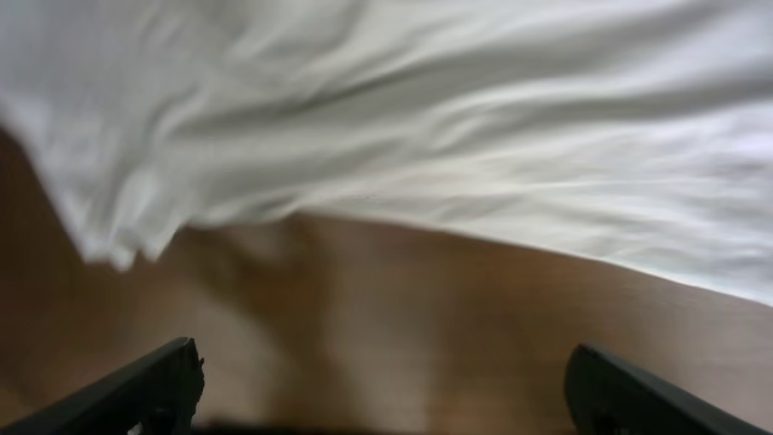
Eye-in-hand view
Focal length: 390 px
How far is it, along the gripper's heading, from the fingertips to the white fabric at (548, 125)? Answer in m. 0.166 metres
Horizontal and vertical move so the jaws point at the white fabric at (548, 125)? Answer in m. Right by 0.099 metres; up by 0.023 metres
